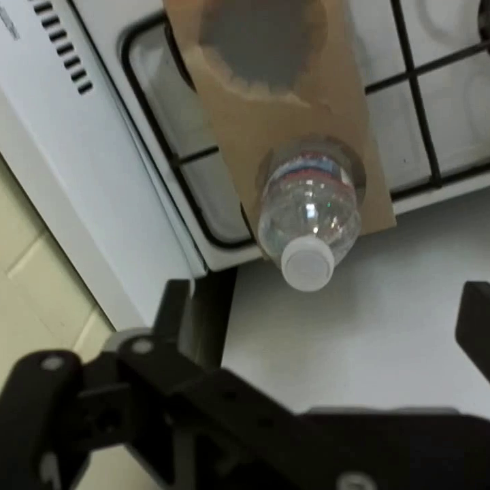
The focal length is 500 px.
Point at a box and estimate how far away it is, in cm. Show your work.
Pixel: (289, 112)
Edges: (212, 129), (364, 94)
Size in the image = sqrt((364 - 212)^2 + (129 - 94)^2) = 156 px
True size: about 10.8 cm
Distance = focal length * true size / size in the image = 500 * 10.8 / 156 = 34.6 cm
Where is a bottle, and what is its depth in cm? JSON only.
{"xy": [309, 211], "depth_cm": 30.3}
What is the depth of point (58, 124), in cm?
39.6
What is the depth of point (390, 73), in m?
0.41
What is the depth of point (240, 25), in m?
0.33
